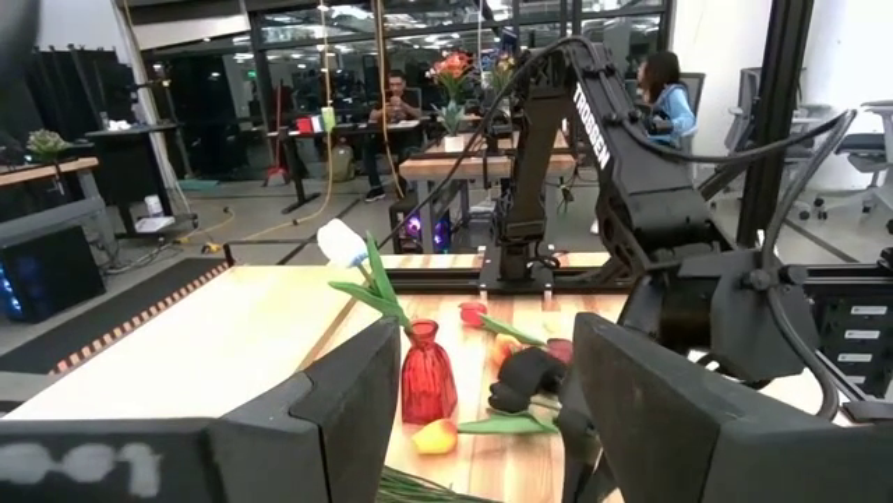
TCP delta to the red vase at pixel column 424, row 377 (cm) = 3.7 to the left, 22.9 down, 30.9 forward
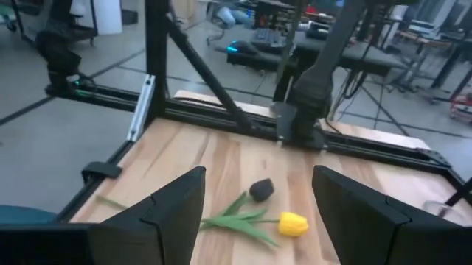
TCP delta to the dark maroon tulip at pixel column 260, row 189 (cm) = 3.0 to the right, 17.7 down, 25.2 forward
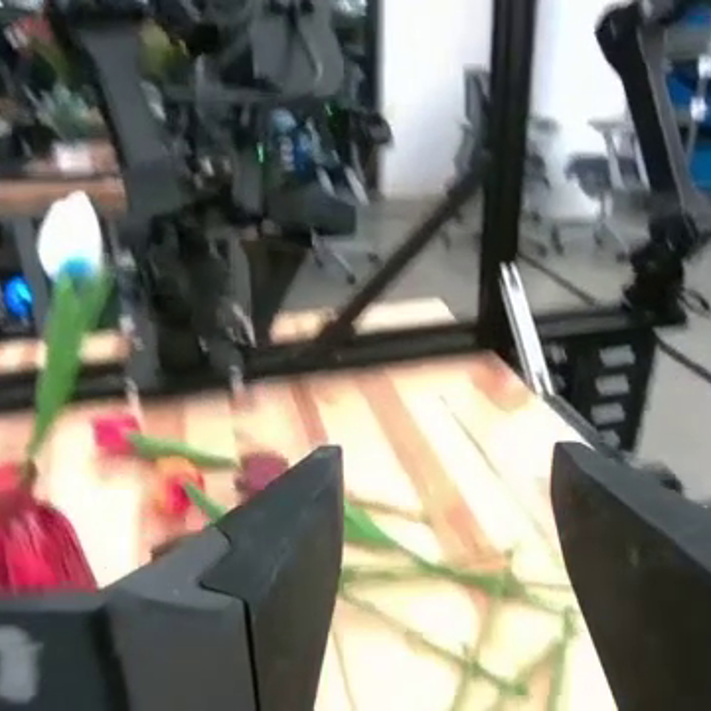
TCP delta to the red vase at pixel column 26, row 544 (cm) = 22.7 to the left, 17.2 down, 21.5 forward
